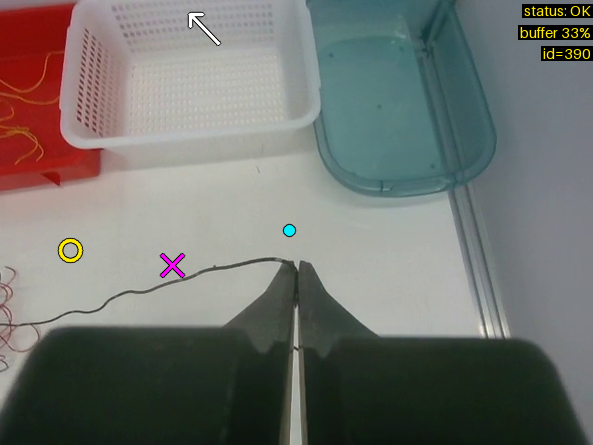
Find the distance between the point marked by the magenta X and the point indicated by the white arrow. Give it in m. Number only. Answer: 0.410
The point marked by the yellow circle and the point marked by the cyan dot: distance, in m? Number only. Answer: 0.324
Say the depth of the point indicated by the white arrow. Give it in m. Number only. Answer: 0.588
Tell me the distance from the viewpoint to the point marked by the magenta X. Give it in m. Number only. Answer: 0.523
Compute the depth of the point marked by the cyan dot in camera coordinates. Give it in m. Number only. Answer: 0.541
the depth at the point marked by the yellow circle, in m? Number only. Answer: 0.528
